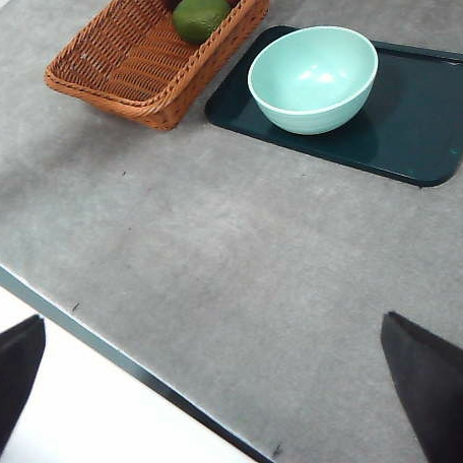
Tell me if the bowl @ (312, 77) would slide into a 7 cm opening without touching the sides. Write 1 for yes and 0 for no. 0
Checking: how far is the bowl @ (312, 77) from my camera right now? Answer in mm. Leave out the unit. 483
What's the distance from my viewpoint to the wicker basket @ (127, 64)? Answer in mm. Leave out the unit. 605
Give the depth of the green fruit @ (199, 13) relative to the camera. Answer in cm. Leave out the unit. 53.5
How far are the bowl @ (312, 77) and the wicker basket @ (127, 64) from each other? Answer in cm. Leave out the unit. 25.5
